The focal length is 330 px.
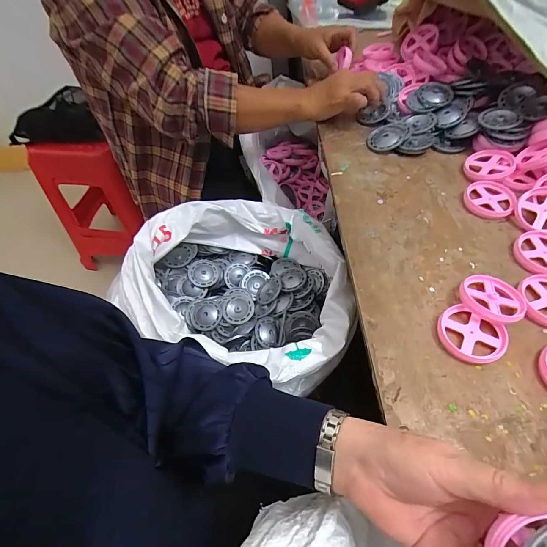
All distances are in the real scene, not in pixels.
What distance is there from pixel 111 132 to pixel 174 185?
0.550 feet

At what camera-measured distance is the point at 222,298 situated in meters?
0.61

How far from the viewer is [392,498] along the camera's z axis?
0.22 metres

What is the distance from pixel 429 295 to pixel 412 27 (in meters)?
0.61

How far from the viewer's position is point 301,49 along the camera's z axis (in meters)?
0.76

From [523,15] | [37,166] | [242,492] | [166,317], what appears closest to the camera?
[242,492]

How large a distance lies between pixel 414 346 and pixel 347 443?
0.14m

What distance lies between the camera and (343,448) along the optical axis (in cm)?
23.6

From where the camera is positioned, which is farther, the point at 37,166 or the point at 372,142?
the point at 37,166

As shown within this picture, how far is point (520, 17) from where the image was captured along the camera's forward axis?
501 millimetres

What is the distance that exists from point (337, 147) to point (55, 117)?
3.060 ft

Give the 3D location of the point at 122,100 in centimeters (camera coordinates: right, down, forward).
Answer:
(-26.3, -30.2, 61.3)

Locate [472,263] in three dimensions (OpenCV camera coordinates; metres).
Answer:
(0.241, -0.012, 0.396)

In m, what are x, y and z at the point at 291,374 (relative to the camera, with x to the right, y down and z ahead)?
(0.022, 0.124, 0.402)

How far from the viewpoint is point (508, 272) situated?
0.38 meters

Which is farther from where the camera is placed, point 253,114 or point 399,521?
point 253,114

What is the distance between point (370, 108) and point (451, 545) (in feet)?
2.12

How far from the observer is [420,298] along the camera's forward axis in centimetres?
36.9

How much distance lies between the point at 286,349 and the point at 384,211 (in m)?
0.23

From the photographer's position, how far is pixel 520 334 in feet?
1.08

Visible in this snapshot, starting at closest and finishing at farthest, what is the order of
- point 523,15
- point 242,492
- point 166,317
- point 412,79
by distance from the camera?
point 242,492
point 166,317
point 523,15
point 412,79

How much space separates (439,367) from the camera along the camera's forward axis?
12.48 inches

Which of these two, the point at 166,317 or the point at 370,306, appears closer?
the point at 370,306
